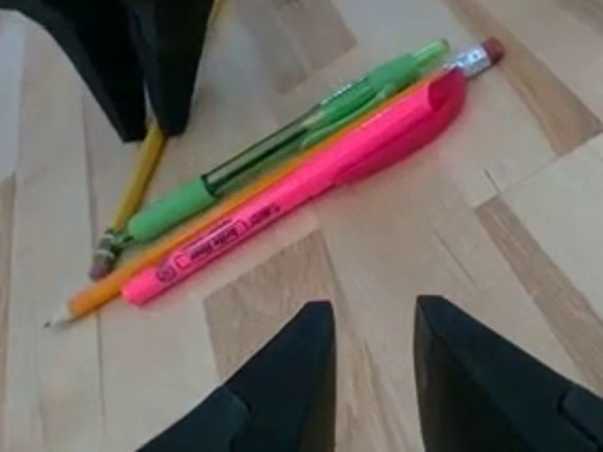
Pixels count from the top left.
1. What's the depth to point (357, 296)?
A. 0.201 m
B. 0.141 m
A.
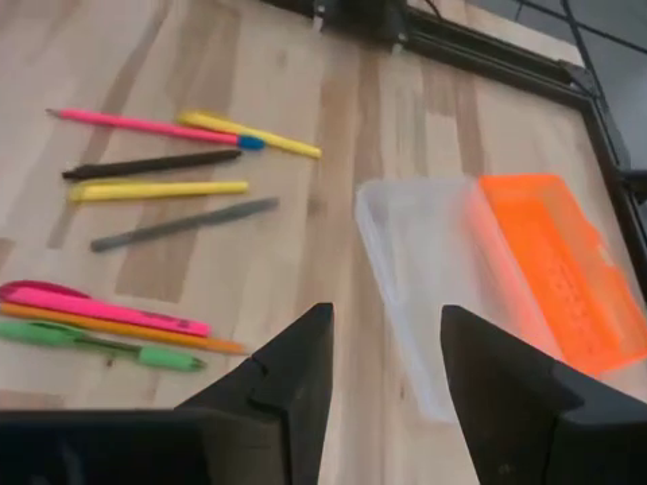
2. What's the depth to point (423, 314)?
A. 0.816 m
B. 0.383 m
B.
